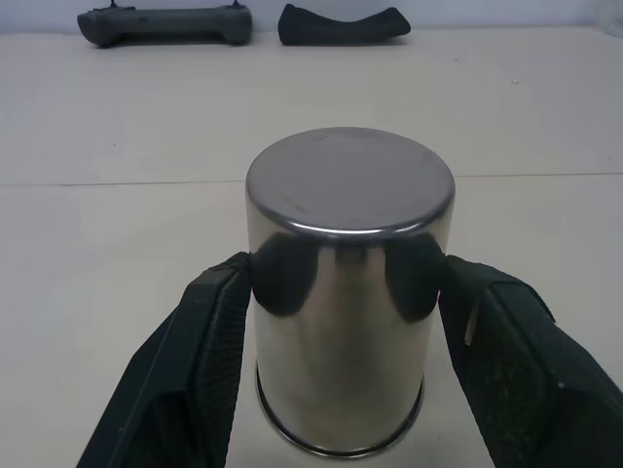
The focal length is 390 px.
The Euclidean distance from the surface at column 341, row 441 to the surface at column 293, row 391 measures 2.2 cm.
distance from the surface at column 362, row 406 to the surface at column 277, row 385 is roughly 2.4 cm
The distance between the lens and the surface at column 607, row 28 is 51.0 cm.
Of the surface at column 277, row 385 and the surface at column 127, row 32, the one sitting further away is the surface at column 127, row 32.
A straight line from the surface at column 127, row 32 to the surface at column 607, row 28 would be 62.4 cm long.
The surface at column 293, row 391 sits 10.5 cm from the camera.
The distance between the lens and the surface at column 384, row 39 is 47.3 cm.
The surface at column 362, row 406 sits 10.3 cm from the camera.
